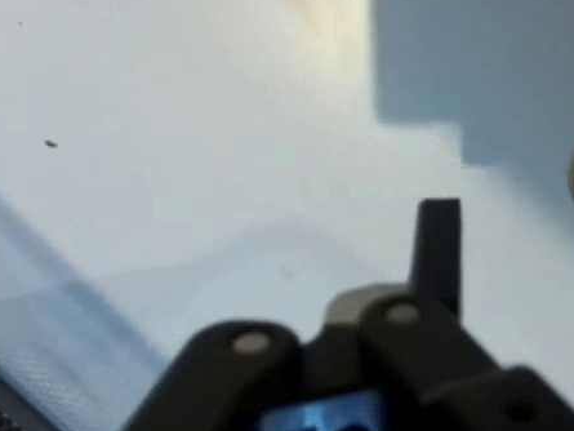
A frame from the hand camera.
Prompt: Is pixel (110, 309) less than 10 centimeters from the camera?
Response: No.

Prompt: Is pixel (441, 32) less than 40 centimeters from the camera?
Response: Yes.

Prompt: Is pixel (330, 65) less than 8 centimeters from the camera?
Response: No.

Prompt: Is pixel (188, 147) less than 30 centimeters from the camera?
Response: Yes.

Prompt: Is pixel (174, 168) less than 30 centimeters from the camera?
Response: Yes.

Prompt: Is pixel (360, 223) less than 50 centimeters from the camera?
Response: Yes.

